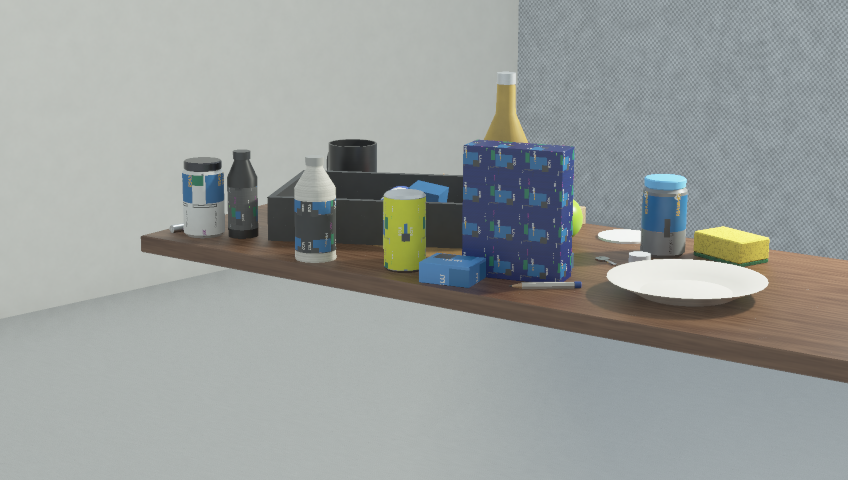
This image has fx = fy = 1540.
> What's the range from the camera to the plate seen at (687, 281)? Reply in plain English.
The camera is separated from the plate seen at (687, 281) by 2.34 metres.
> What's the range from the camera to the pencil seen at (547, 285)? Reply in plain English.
The camera is separated from the pencil seen at (547, 285) by 2.31 metres.
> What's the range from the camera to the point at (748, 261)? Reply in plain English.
The camera is separated from the point at (748, 261) by 2.45 metres.
